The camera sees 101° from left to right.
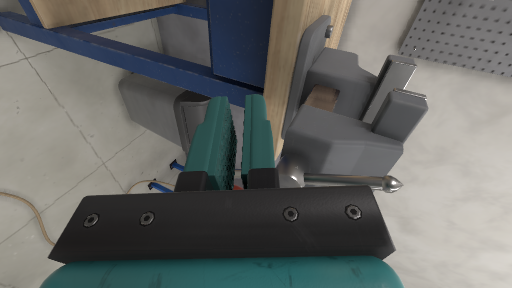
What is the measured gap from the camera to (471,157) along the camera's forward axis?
0.842 m

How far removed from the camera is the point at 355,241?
0.056 m

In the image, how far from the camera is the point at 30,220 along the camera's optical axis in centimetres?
86.6

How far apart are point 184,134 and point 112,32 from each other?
0.526 m

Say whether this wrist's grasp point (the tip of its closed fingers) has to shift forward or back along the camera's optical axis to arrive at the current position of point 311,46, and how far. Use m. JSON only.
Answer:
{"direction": "forward", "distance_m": 0.117}

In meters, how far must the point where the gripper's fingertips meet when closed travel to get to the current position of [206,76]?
0.313

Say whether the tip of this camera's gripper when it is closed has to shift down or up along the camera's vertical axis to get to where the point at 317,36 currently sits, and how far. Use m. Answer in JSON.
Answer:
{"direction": "up", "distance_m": 0.118}

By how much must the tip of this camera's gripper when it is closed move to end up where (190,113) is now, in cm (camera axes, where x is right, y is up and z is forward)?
(-26.9, 11.5, 77.3)

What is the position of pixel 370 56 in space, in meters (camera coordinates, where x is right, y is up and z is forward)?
(0.423, 0.323, 0.785)

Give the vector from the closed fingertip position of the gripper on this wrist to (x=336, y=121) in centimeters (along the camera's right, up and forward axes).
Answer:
(8.2, 0.6, 6.3)

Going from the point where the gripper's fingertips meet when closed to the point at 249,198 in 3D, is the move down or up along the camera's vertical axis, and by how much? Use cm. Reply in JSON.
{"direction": "down", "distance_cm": 3.1}

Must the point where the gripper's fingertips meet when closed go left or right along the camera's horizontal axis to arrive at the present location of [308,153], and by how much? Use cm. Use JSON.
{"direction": "right", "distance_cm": 5.6}

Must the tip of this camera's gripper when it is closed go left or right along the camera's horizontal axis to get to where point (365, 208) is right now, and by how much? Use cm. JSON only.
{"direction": "right", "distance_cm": 4.1}

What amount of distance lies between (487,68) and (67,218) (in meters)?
1.744

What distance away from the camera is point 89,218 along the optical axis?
66 millimetres

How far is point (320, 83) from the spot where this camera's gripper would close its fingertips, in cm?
18.9

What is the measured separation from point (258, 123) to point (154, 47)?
1266 millimetres

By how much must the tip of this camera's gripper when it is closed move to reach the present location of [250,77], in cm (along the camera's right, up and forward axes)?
(0.0, 10.0, 23.4)

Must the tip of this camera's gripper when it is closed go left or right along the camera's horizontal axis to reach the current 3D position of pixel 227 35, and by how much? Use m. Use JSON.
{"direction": "left", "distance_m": 0.036}

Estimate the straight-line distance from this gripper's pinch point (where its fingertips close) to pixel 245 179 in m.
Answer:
0.055
